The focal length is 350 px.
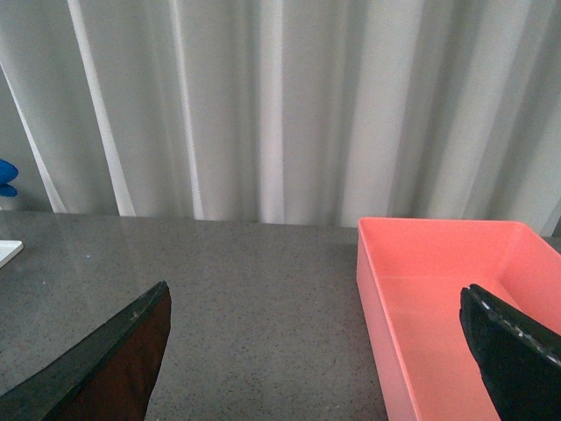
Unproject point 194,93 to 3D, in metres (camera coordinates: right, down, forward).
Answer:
(-0.145, -0.205, 0.585)

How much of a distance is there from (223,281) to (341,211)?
29.0 cm

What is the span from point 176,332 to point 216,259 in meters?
0.165

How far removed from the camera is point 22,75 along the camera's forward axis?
587 mm

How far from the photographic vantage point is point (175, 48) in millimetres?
561

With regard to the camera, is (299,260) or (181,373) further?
(299,260)

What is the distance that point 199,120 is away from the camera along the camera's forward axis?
61.0 cm

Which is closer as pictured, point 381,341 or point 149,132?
point 381,341

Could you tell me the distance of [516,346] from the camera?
7.7 centimetres

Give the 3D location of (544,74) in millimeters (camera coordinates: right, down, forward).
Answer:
(422, -224, 552)

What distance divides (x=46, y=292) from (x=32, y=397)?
1.855 feet

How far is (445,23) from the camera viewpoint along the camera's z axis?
527mm

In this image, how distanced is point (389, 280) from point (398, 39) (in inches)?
14.42

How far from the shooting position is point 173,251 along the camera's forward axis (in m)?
0.620

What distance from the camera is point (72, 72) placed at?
612 millimetres

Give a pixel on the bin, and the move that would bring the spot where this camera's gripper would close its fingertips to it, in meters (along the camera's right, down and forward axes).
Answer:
(438,298), offset (0.225, 0.101, 0.410)

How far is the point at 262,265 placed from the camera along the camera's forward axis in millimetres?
584

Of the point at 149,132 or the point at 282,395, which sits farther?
the point at 149,132
